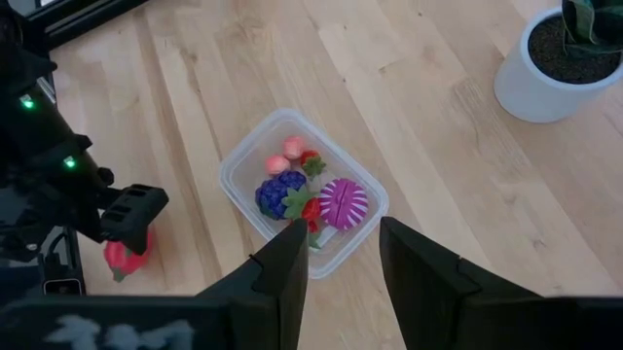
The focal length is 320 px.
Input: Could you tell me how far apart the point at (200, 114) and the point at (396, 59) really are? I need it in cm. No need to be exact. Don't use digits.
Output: Twenty-eight centimetres.
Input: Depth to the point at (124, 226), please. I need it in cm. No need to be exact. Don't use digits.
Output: Twenty-seven centimetres.
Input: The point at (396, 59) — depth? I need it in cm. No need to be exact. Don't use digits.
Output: Forty-one centimetres.
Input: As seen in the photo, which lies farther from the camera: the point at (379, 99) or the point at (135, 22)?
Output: The point at (135, 22).
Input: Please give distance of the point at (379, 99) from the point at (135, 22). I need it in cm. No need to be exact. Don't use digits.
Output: Forty-three centimetres.
